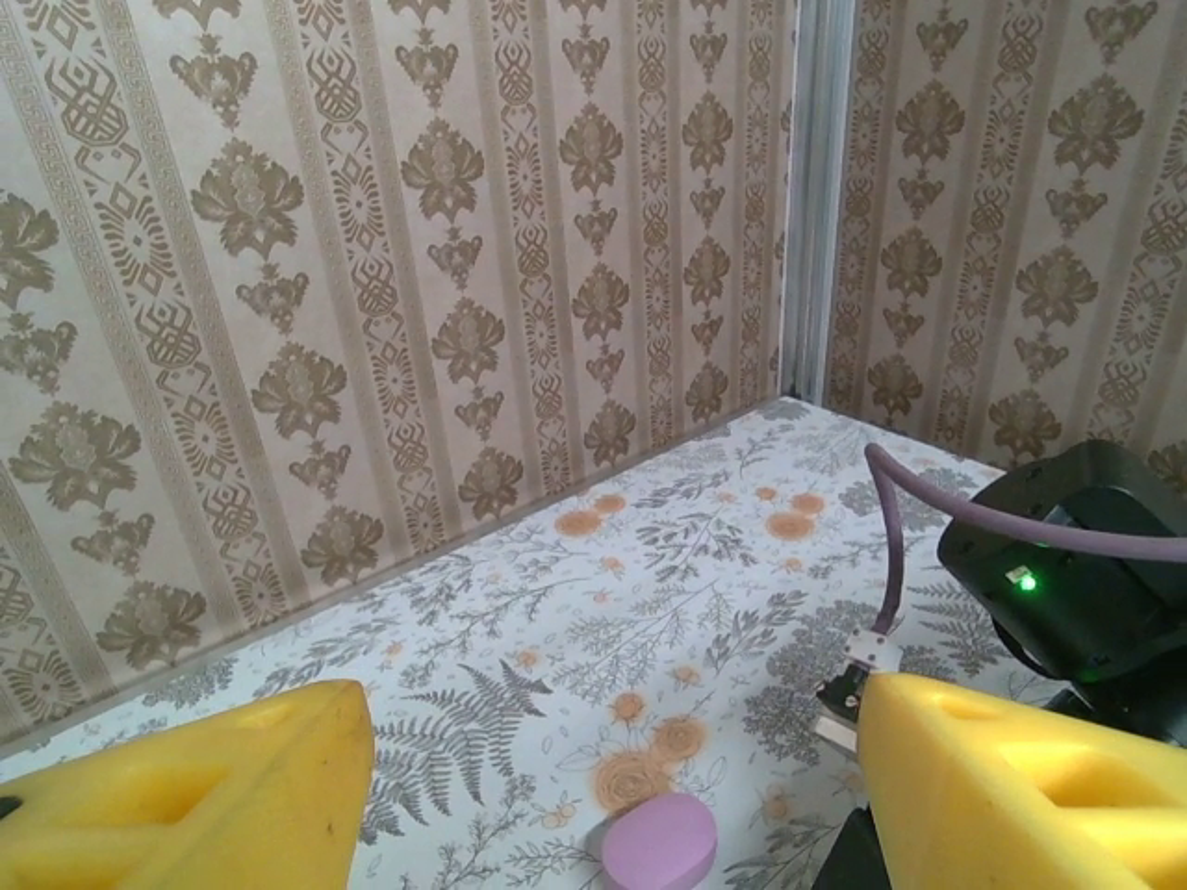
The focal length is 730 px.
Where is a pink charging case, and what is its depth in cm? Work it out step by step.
Position in the image: (659, 844)
Edges: (599, 840), (716, 840)
Size in pixels = 716 - 599 = 117 px
True size ~ 5.6 cm
Distance from the camera = focal length * true size / size in pixels = 730 * 5.6 / 117 = 34.9 cm
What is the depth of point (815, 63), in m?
0.726
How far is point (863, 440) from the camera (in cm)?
74.1
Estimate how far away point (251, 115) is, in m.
0.452
